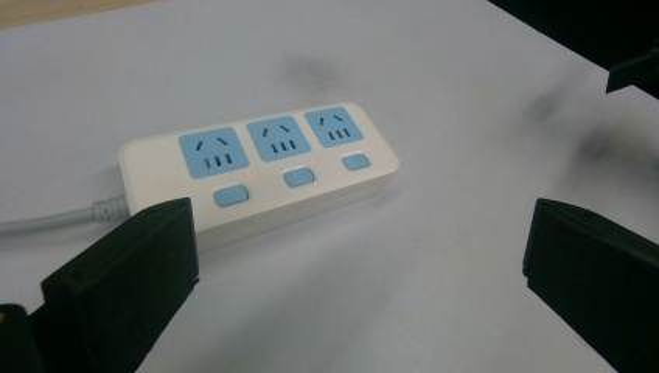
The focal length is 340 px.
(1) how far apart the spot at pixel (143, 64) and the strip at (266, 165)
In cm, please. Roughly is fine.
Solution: 16 cm
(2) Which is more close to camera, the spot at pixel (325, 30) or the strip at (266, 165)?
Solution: The strip at (266, 165)
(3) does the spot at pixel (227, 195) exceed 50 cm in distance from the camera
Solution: No
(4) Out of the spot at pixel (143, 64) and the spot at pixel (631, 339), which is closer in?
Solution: The spot at pixel (631, 339)
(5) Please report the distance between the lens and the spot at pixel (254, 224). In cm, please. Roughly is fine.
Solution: 20 cm
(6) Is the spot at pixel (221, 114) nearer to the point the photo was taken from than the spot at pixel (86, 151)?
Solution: No
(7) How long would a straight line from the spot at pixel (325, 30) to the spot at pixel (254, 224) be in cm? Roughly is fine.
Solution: 26 cm
